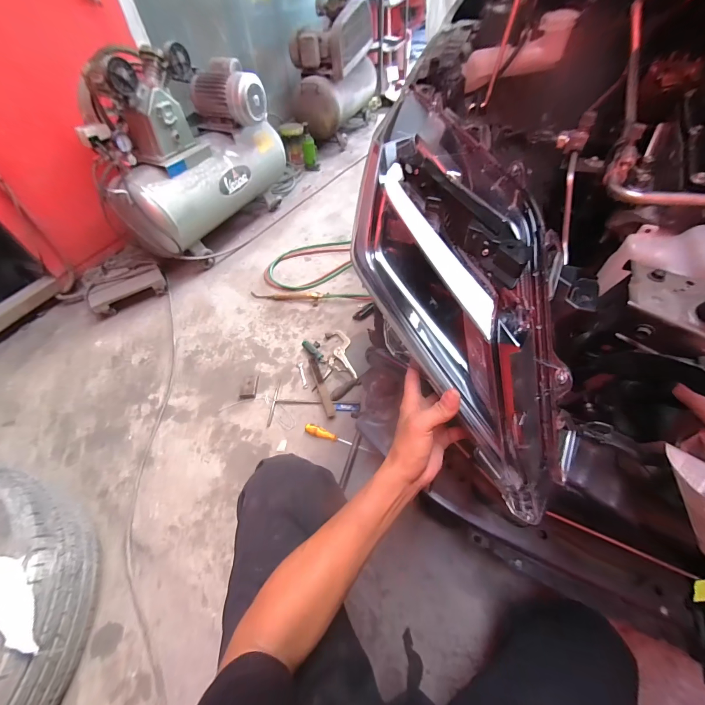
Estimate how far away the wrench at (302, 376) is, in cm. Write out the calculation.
Opposite edges: (299, 362), (305, 388)
Physical size across the line of sight ≈ 9.9 cm
Size in pixels = sqrt((305 - 299)^2 + (388 - 362)^2) = 27 px
Focal length ≈ 320 px
Distance = focal length * physical size / size in pixels = 320 * 9.9 / 27 = 117.3 cm
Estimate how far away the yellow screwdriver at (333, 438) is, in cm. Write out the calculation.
Opposite edges: (304, 427), (371, 450)
Physical size across the line of sight ≈ 22.2 cm
Size in pixels = sqrt((371 - 304)^2 + (450 - 427)^2) = 71 px
Distance = focal length * physical size / size in pixels = 320 * 22.2 / 71 = 100.1 cm
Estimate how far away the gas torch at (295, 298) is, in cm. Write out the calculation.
Opposite edges: (250, 293), (329, 298)
Physical size across the line of sight ≈ 34.5 cm
Size in pixels = sqrt((329 - 250)^2 + (298 - 293)^2) = 79 px
Distance = focal length * physical size / size in pixels = 320 * 34.5 / 79 = 139.7 cm
